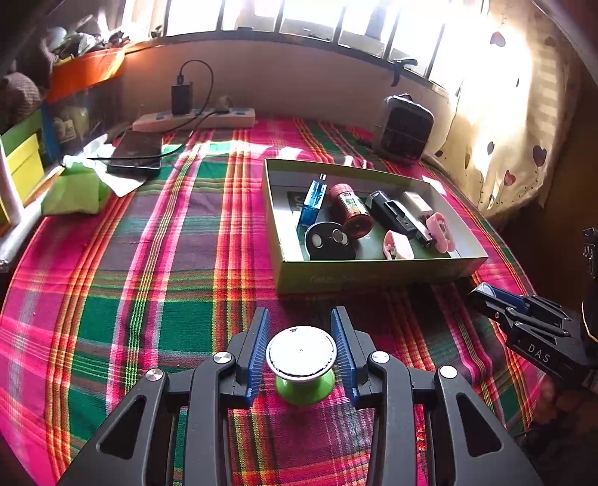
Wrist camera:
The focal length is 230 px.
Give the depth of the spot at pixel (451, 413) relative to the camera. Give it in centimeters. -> Estimated at 4.5 centimeters.
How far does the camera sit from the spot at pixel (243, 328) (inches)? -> Looks like 5.7 inches.
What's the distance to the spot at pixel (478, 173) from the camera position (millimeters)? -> The depth is 473 millimeters.
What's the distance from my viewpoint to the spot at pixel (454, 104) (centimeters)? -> The depth is 44.3 centimeters.
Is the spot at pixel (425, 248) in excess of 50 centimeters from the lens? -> No
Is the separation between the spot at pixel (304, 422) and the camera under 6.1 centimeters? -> No
